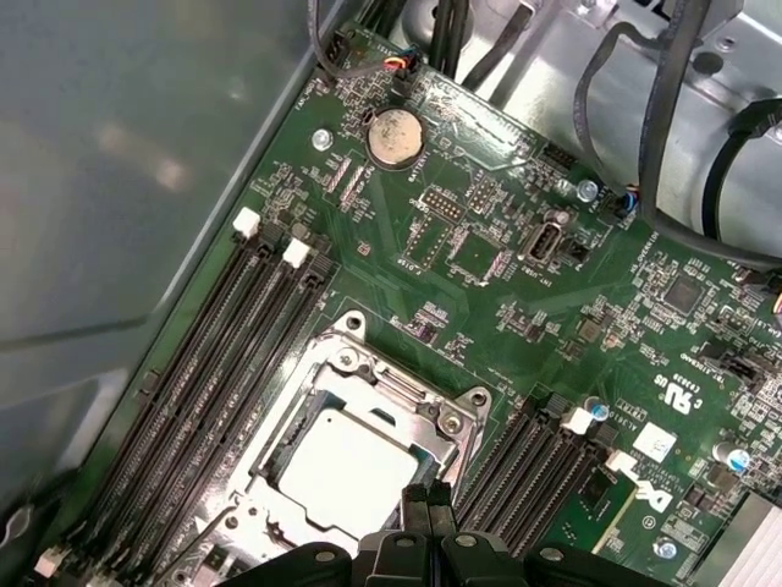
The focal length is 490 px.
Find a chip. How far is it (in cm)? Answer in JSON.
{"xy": [686, 292], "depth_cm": 18.0}
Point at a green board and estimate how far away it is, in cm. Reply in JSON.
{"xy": [428, 237], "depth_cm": 18.2}
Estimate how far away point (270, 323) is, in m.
0.182
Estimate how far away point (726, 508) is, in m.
0.185
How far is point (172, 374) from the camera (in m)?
0.186
